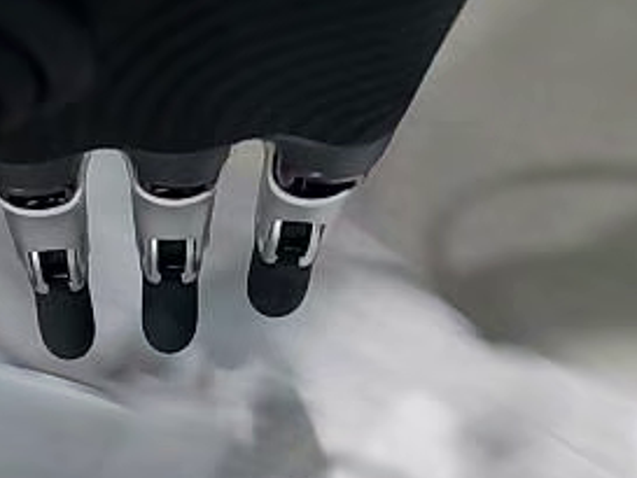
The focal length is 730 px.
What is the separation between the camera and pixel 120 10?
0.069m

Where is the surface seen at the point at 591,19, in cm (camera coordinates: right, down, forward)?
(9.1, -7.3, 31.2)

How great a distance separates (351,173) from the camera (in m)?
0.123

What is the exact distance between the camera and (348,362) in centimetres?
18.4

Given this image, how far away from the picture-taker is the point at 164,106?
8.6 centimetres

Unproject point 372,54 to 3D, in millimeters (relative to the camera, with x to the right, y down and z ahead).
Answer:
(5, -19, 88)

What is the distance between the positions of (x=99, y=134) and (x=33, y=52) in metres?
0.028

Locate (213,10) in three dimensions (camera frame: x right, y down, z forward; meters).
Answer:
(-0.010, -0.021, 0.074)

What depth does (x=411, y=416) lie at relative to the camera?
0.581 feet

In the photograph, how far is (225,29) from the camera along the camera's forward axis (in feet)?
0.252

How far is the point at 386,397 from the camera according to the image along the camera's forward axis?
0.179m

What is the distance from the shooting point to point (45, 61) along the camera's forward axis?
0.205ft

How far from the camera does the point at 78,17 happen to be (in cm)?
6.3

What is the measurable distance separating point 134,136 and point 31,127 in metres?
0.013
